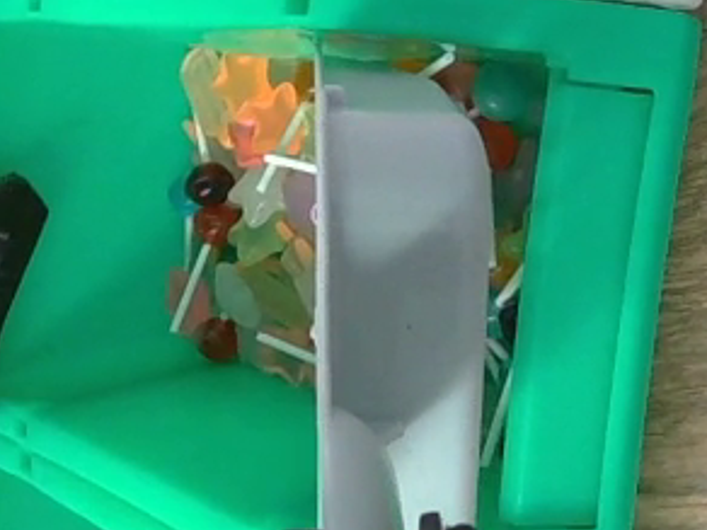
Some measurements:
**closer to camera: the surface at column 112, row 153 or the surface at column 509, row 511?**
the surface at column 509, row 511

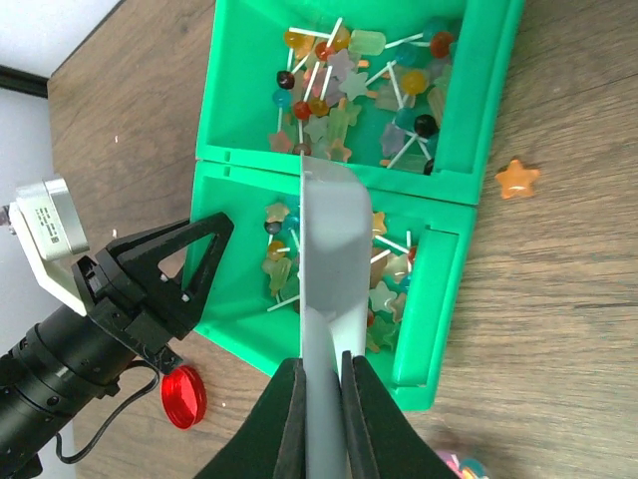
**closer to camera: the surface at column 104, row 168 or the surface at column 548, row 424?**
the surface at column 548, row 424

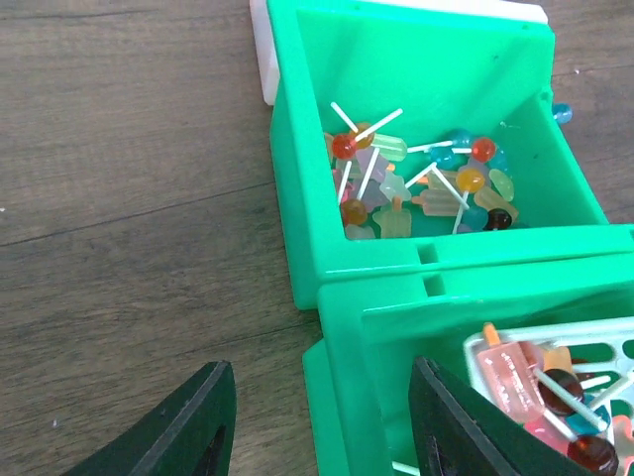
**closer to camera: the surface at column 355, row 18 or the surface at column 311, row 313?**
the surface at column 355, row 18

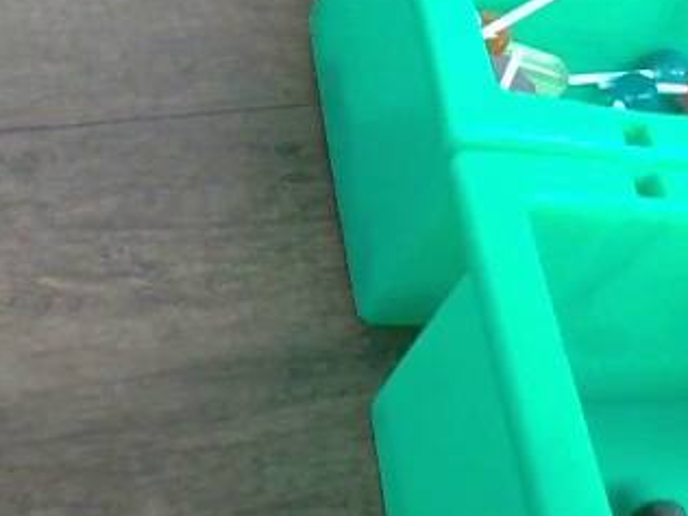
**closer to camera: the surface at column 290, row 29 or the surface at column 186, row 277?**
the surface at column 186, row 277

